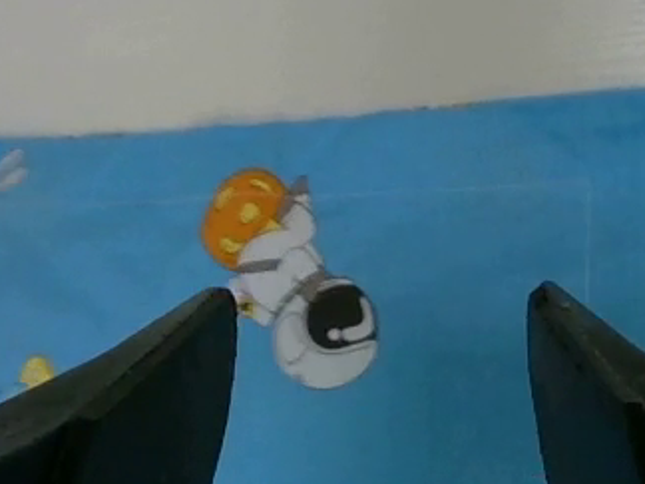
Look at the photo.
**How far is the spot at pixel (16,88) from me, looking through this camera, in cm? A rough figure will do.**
About 35 cm from the camera.

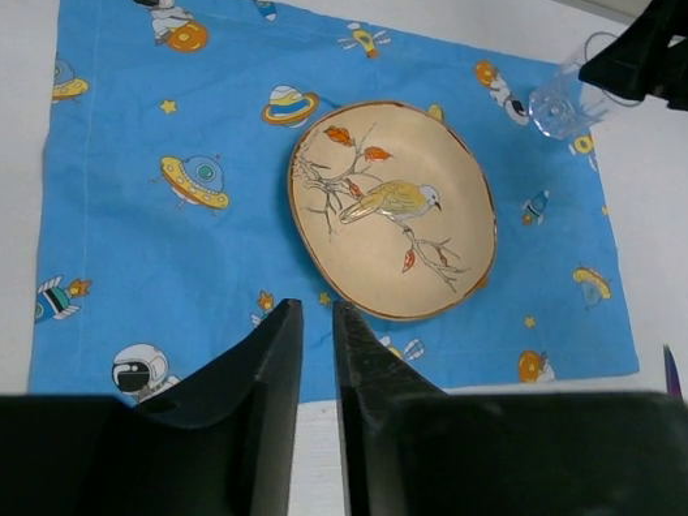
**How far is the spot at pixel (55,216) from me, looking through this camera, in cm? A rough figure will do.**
About 35 cm from the camera.

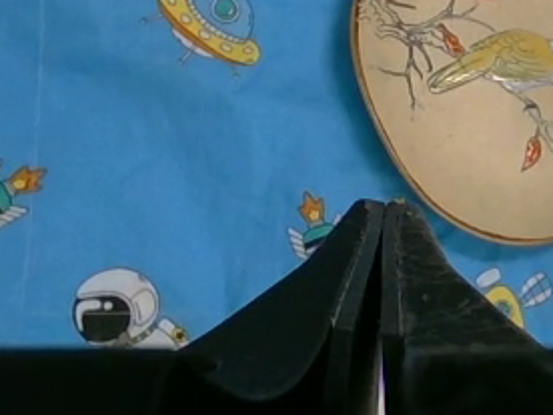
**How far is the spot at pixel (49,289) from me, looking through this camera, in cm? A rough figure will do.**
About 37 cm from the camera.

